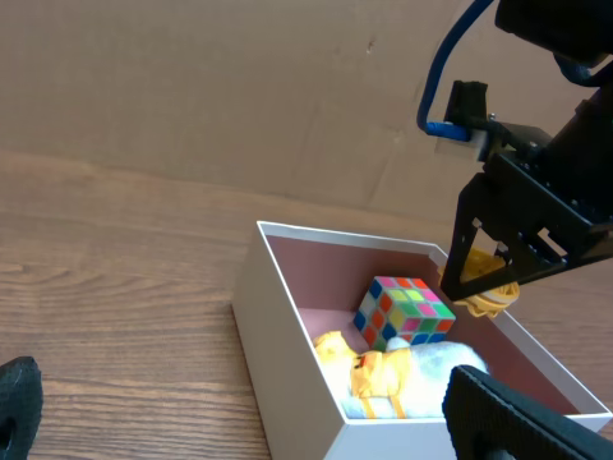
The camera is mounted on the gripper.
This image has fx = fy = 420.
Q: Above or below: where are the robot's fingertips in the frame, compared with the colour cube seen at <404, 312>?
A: Below.
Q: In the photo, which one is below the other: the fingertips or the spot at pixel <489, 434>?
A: The spot at pixel <489, 434>.
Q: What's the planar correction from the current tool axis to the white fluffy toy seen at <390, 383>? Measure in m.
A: Right: 0.097m, down: 0.141m.
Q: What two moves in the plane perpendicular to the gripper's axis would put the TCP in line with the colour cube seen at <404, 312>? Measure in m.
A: Right: 0.136m, down: 0.146m.
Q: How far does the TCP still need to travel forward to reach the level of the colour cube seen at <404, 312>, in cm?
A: 21.8cm.
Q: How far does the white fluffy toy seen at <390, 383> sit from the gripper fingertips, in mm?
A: 217mm.
